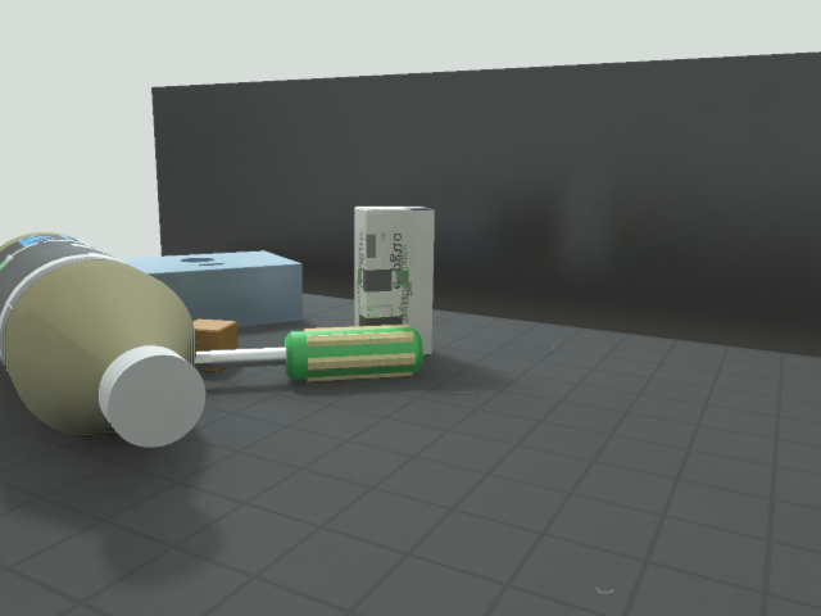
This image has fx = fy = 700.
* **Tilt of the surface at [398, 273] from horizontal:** 90 deg
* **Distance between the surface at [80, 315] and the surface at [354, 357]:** 5.3 in
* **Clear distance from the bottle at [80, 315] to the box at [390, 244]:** 4.2 in
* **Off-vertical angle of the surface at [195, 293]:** 0 deg
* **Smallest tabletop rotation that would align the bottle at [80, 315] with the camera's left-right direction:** 55 deg
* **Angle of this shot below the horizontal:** 12 deg
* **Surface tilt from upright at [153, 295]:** 50 deg
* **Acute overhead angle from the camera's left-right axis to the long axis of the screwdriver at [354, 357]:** 13 deg
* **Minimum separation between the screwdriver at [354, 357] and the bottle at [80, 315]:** 0.5 in
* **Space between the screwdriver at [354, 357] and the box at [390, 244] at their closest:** 0.6 in
